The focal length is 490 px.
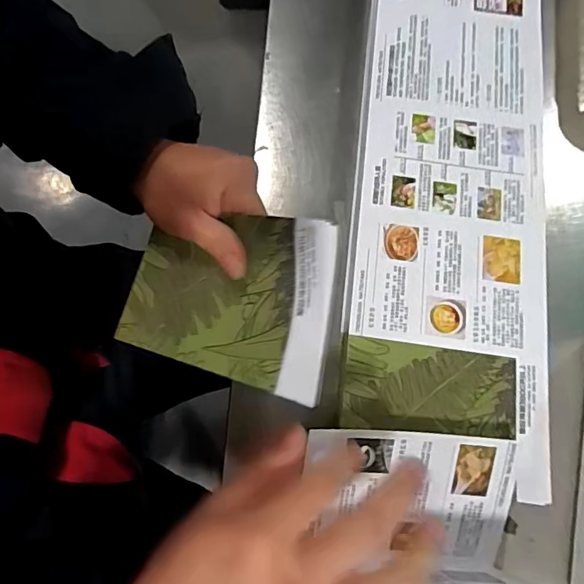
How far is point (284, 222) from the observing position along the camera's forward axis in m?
0.314

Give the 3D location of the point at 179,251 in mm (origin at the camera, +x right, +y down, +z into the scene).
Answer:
(-87, -32, 369)

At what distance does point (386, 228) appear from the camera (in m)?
0.453

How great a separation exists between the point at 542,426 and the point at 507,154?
0.818ft

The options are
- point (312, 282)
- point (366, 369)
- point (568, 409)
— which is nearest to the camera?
point (312, 282)

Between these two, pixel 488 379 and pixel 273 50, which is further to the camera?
pixel 273 50

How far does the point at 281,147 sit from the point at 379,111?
0.101 meters

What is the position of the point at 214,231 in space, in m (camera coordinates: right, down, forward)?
(-0.055, -0.042, 0.338)

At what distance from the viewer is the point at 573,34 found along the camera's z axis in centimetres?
58.9

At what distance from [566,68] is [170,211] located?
486 mm

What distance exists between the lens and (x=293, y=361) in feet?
1.030

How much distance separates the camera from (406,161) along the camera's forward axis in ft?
1.556

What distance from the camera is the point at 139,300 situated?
1.221ft

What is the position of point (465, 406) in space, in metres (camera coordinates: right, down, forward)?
(0.141, 0.094, 0.420)

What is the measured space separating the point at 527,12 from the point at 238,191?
1.352 feet

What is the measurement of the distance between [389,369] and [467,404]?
2.68 inches

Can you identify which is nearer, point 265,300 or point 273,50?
point 265,300

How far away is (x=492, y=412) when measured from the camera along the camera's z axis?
0.422 meters

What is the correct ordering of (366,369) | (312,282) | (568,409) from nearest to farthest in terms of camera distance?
(312,282) < (366,369) < (568,409)

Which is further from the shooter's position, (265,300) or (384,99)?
(384,99)

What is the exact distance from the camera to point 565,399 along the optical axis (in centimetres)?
47.2

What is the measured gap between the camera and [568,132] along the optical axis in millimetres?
554

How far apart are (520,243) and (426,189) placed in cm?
9.6
